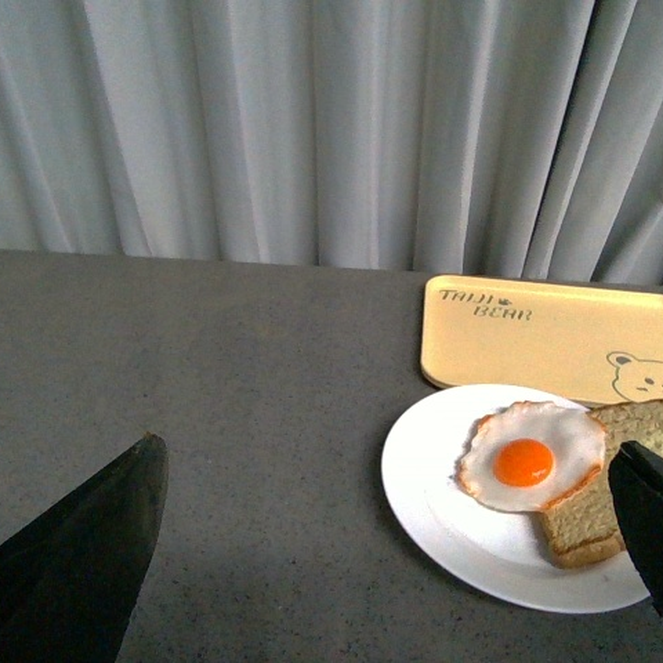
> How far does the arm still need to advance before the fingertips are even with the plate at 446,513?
Roughly 19.3 centimeters.
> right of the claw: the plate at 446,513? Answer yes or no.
Yes.
